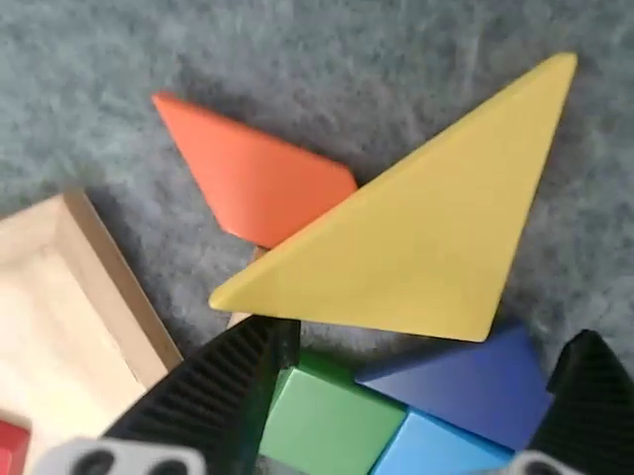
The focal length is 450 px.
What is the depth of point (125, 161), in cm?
11.4
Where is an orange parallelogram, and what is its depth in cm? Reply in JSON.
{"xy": [254, 173], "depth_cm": 11.1}
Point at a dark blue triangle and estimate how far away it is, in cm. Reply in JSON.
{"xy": [466, 381], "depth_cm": 12.7}
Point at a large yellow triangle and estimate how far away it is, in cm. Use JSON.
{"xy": [415, 246], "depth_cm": 11.3}
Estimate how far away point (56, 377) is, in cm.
14.3
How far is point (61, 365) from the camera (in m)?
0.141
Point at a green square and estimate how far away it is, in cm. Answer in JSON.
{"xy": [323, 421], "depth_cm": 13.7}
